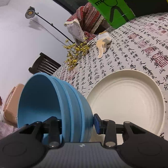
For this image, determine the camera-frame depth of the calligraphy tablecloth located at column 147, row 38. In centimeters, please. 28.0 centimetres
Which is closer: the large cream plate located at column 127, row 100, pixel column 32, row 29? the large cream plate located at column 127, row 100
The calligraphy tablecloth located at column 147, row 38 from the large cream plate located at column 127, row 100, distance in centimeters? 26.8 centimetres
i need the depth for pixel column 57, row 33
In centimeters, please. 161.9 centimetres
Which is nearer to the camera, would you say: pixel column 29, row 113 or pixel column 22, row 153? pixel column 22, row 153
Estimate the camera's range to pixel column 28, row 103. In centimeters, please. 16.6 centimetres
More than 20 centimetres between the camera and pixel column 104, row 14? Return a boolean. true
